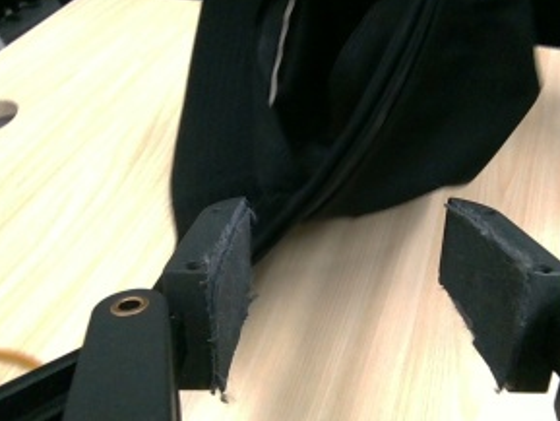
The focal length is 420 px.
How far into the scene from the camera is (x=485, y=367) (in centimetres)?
22.2

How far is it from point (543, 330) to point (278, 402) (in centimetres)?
18.1

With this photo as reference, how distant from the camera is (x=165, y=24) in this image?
49.3cm

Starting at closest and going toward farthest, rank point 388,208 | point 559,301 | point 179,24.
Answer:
point 559,301 → point 388,208 → point 179,24

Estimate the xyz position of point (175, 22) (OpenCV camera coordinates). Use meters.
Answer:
(-0.121, -0.218, 0.493)

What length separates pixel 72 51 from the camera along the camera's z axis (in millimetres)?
476

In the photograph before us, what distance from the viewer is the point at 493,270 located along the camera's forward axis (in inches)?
3.13

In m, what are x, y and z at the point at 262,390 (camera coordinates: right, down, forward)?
(-0.009, 0.097, 0.230)

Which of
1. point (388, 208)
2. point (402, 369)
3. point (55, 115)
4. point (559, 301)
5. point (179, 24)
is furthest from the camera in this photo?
point (179, 24)

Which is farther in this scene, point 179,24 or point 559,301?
point 179,24

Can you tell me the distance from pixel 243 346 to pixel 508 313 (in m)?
0.19

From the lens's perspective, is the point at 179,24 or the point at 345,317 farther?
the point at 179,24

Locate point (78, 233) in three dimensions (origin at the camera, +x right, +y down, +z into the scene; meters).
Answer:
(-0.143, 0.016, 0.310)

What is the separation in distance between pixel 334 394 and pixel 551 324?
0.17 metres

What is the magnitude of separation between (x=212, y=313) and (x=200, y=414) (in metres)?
0.18

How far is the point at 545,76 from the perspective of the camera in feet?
1.19

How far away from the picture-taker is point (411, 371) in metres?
0.23

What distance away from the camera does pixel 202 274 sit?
72mm

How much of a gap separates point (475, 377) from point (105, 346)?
21.7 cm

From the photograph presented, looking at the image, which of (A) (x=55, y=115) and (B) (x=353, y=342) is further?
(A) (x=55, y=115)

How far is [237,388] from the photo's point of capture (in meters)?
0.23

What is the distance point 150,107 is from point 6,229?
154 millimetres

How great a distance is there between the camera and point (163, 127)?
374mm
